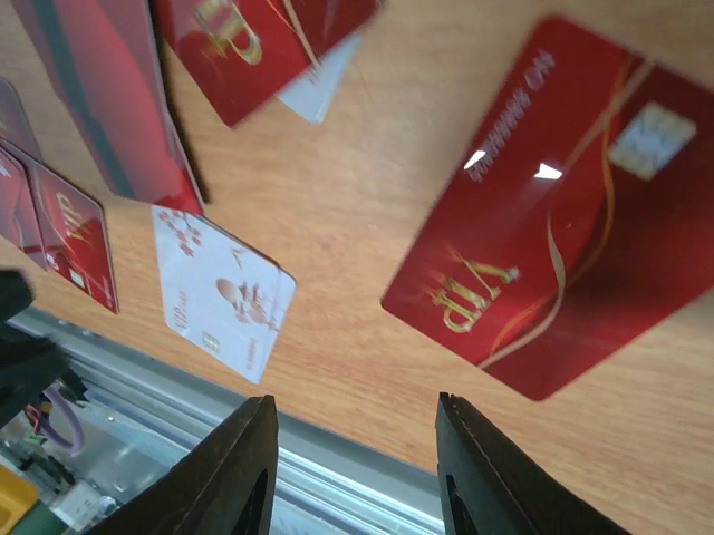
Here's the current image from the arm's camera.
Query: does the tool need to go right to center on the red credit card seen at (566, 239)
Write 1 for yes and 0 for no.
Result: 1
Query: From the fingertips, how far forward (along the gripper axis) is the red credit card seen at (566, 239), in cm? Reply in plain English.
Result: The gripper's remaining advance to be level with the red credit card seen at (566, 239) is 1.4 cm.
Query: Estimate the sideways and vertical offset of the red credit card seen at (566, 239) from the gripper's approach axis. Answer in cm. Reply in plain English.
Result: To line the gripper up with the red credit card seen at (566, 239) in its own frame, it should move 4.4 cm to the right and 3.7 cm up.
